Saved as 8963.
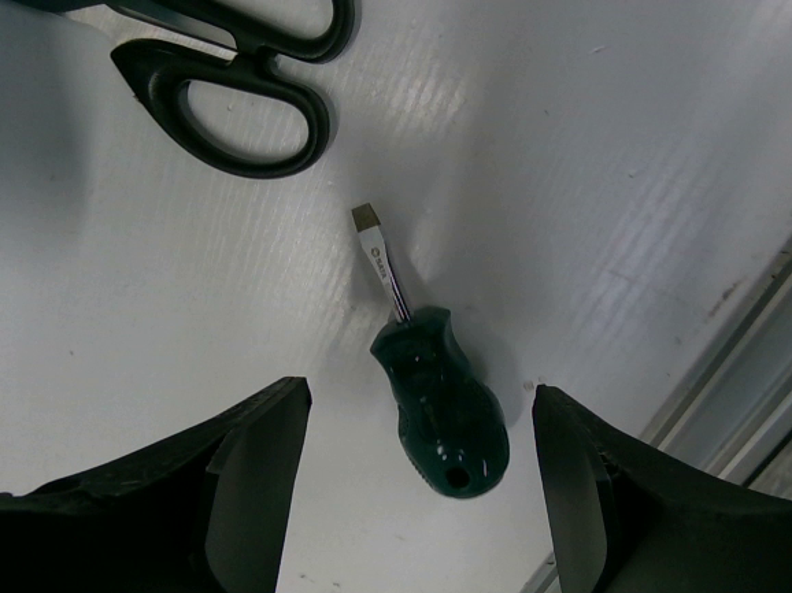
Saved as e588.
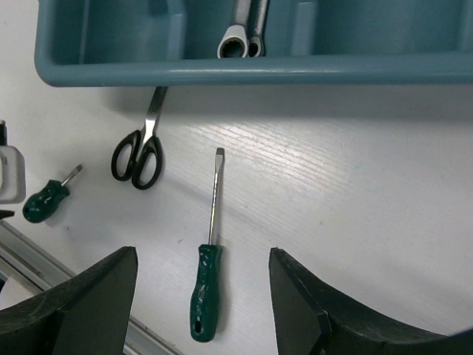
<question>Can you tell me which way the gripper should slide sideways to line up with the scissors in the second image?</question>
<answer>left</answer>
